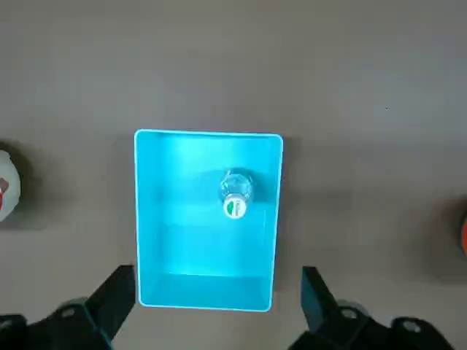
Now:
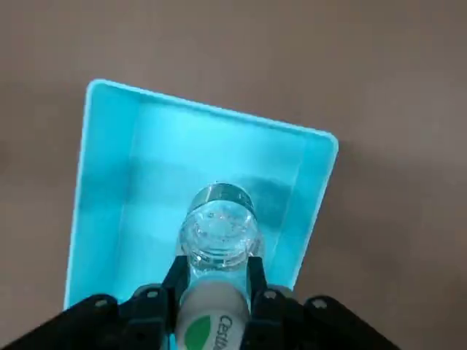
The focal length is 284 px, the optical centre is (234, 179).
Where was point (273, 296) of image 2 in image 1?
on the gripper
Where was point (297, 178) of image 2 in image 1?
[268, 166]
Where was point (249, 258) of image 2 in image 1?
on the gripper
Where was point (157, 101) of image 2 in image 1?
[170, 136]
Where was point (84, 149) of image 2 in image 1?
[138, 172]
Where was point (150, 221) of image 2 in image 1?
[179, 214]
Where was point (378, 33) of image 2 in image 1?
[297, 68]
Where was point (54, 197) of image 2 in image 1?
[112, 212]
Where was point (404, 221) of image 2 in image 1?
[343, 180]
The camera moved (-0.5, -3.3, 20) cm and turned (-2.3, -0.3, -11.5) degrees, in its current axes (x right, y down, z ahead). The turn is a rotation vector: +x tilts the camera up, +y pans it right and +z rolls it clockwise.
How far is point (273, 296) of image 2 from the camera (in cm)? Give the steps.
In image 1: it moves with the camera, so can't triangulate
Estimated depth ≈ 10.6 cm
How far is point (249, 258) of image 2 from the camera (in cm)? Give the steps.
In image 1: it moves with the camera, so can't triangulate
Estimated depth ≈ 14.4 cm
